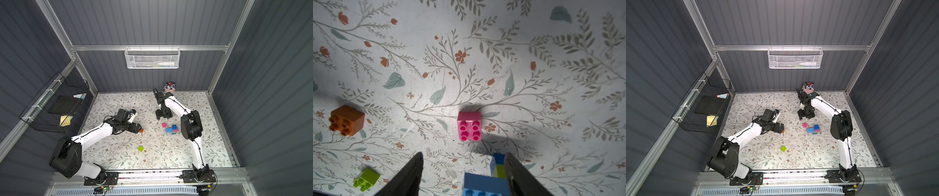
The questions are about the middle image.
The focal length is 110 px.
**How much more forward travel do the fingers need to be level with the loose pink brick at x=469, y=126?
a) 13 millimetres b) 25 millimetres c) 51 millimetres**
c

